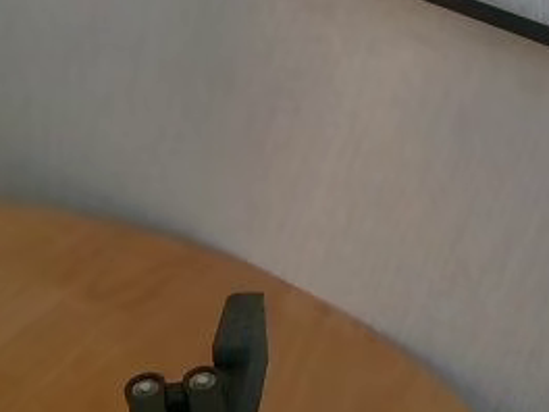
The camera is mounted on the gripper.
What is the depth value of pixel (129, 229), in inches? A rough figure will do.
26 inches
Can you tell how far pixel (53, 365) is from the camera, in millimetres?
491 millimetres
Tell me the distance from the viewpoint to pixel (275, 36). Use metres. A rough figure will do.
0.59 metres
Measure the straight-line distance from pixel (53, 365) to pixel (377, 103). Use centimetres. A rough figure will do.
26 centimetres
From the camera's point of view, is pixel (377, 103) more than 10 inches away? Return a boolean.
True
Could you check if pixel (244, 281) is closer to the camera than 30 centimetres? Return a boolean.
False
